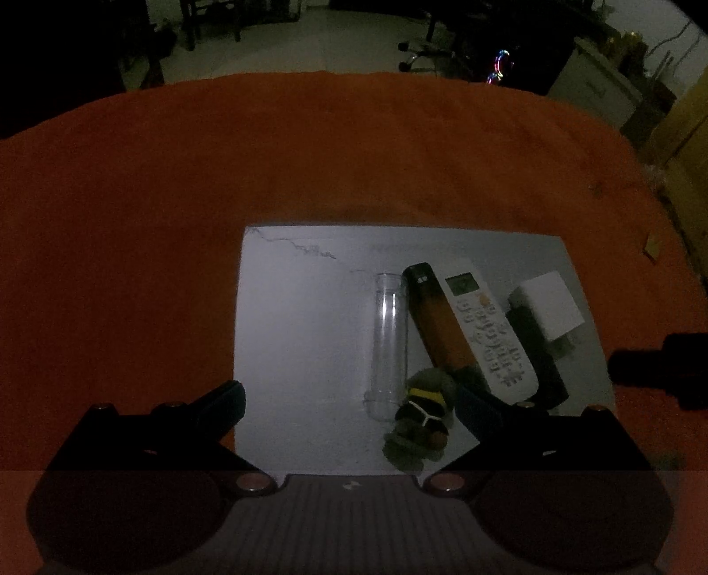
<question>Order the orange cloth at pixel (309,155) and the white sheet at pixel (305,309) by distance to the camera: which is closest? Reply in plain English.</question>
<answer>I'd say the white sheet.</answer>
<question>Next: depth of the white charger at pixel (549,304) minus depth of the small plush toy at pixel (421,419). Reply in plain English.</question>
<answer>Just about 5.1 centimetres.</answer>
<question>The black-and-orange stick at pixel (436,320) is how far from the camera? Reply in plain English.</question>
<answer>The black-and-orange stick at pixel (436,320) sits about 24.8 centimetres away.</answer>
<question>I need to know: is the white remote at pixel (486,327) over 62 centimetres from the camera? Write 1 for yes and 0 for no.</question>
<answer>0</answer>
<question>How far from the camera would you say the black bar at pixel (538,353) is? Reply in plain English.</question>
<answer>It's roughly 24.4 centimetres from the lens.</answer>
<question>I'd like to know which is nearer the camera: the spot at pixel (167,166) or the spot at pixel (92,367). Reply in plain English.</question>
<answer>The spot at pixel (92,367) is nearer.</answer>
<question>Check whether the distance from the camera to the spot at pixel (429,159) is below 70 centimetres. Write 1 for yes and 0 for no.</question>
<answer>1</answer>
